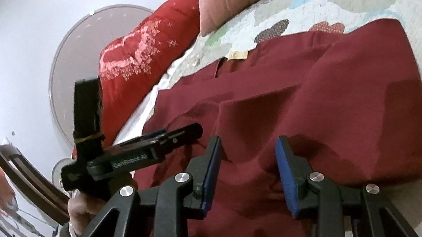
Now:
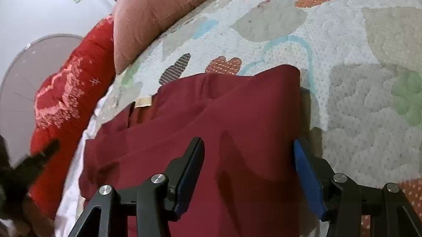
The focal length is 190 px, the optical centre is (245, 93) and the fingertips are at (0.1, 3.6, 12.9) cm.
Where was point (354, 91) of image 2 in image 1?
out of view
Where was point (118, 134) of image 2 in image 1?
[203, 83]
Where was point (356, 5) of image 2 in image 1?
out of view
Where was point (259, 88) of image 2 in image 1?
[381, 34]
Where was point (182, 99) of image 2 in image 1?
[288, 49]
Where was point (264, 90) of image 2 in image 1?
[385, 35]
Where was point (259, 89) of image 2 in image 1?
[380, 35]
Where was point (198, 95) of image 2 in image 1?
[307, 46]
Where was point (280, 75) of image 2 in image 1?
[396, 25]
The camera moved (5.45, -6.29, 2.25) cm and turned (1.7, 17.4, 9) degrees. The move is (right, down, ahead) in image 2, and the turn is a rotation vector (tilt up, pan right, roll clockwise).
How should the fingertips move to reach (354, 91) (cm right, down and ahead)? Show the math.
Match in image 1: out of view, so can't triangulate
Depth by eye: about 14.1 cm
Right of the camera: about 9.3 cm
Down from the camera: about -0.1 cm
Offset = (right, down, depth) - fingertips = (9.3, -0.1, 14.1) - (0.1, 3.6, 12.9) = (9.2, -3.7, 1.2) cm
Between the fingers? no
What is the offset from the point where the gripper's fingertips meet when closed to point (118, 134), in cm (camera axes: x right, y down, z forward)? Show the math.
Match in image 1: (203, 83)
Lens distortion: too large to triangulate
Depth by eye: about 27.4 cm
Right of the camera: about -22.3 cm
Down from the camera: about 7.2 cm
Offset = (right, down, depth) - fingertips = (-22.3, 7.2, 27.4) - (0.1, 3.6, 12.9) = (-22.4, 3.6, 14.5) cm
Between the fingers? no
